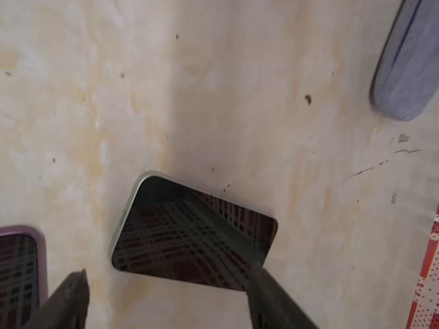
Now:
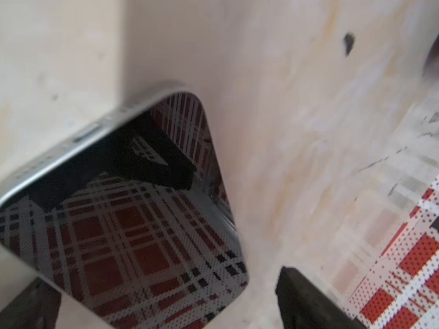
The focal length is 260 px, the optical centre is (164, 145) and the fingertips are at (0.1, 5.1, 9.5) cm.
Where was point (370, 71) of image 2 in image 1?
[329, 112]
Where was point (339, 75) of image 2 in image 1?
[308, 115]
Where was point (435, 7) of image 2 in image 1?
[357, 75]
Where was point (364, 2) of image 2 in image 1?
[311, 81]
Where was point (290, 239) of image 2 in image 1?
[311, 228]
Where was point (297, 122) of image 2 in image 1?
[291, 141]
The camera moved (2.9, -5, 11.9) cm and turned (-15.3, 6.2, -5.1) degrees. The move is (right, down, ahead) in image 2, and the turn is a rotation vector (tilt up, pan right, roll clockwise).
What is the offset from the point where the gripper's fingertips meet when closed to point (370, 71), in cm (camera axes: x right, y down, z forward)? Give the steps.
Same point in image 1: (329, 112)
Lens distortion: small
Corrected for the turn = (329, 112) rotated by (15.3, -6.2, 5.1) degrees = (306, 56)
Parallax in x = 306 - 370 = -64 px
Pixels from centre = 306 - 164 = 142 px
Depth = (focal length * move right - pixels from centre * move ahead) / parallax = (260 * 2.9 - 142 * 11.9) / (-64) = (754 - 1689.8) / (-64) = -935.8 / (-64) = 14.6 cm
Right of the camera: about 11.6 cm
Down from the camera: about -3.9 cm
Offset = (right, down, depth) - fingertips = (11.6, -3.9, 14.6) - (0.1, 5.1, 9.5) = (11.5, -9.0, 5.1) cm
Between the fingers? no
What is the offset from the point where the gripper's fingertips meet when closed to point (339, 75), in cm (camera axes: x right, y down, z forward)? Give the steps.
Same point in image 1: (308, 115)
Lens distortion: small
Corrected for the turn = (308, 115) rotated by (15.3, -6.2, 5.1) degrees = (286, 57)
Parallax in x = 286 - 339 = -53 px
Pixels from centre = 286 - 164 = 122 px
Depth = (focal length * move right - pixels from centre * move ahead) / parallax = (260 * 2.9 - 122 * 11.9) / (-53) = (754 - 1451.8) / (-53) = -697.8 / (-53) = 13.2 cm
Right of the camera: about 8.9 cm
Down from the camera: about -3.3 cm
Offset = (right, down, depth) - fingertips = (8.9, -3.3, 13.2) - (0.1, 5.1, 9.5) = (8.8, -8.4, 3.7) cm
Between the fingers? no
